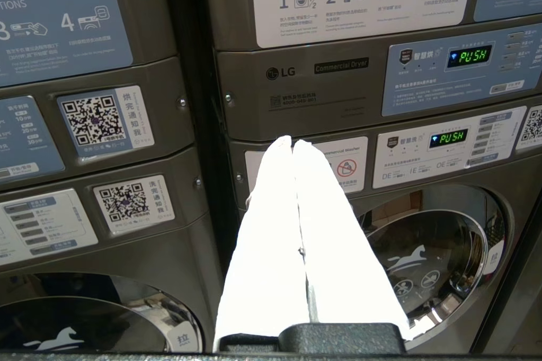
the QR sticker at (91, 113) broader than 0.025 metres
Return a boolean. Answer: True
